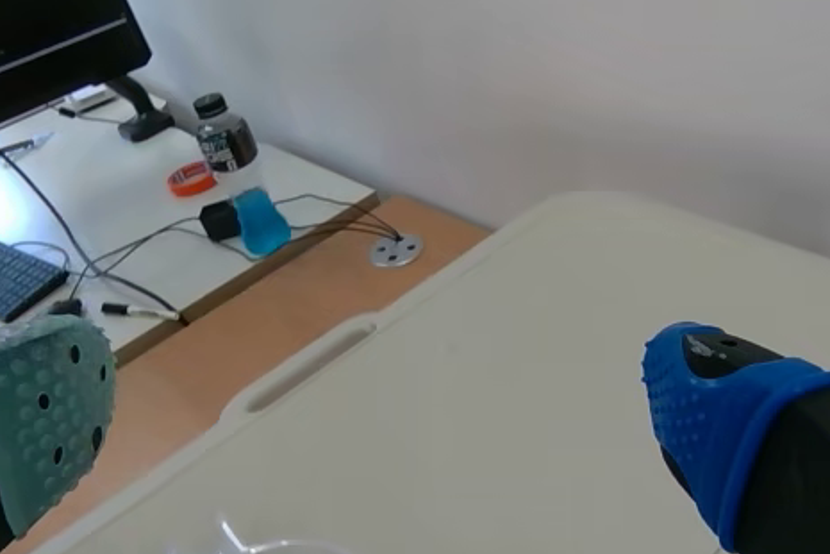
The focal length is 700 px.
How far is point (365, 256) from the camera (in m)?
0.96
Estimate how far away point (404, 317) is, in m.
0.49
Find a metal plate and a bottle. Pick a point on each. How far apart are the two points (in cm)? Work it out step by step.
Metal plate: pixel (388, 254), depth: about 95.5 cm
Bottle: pixel (229, 147), depth: about 90.0 cm
Gap across the image: about 24.1 cm
Depth gap = 95.5 - 90.0 = 5.5 cm
Straight-line distance = sqrt(gap across the image^2 + depth gap^2) = sqrt(24.1^2 + 5.5^2) = 24.7 cm
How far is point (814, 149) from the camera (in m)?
0.56
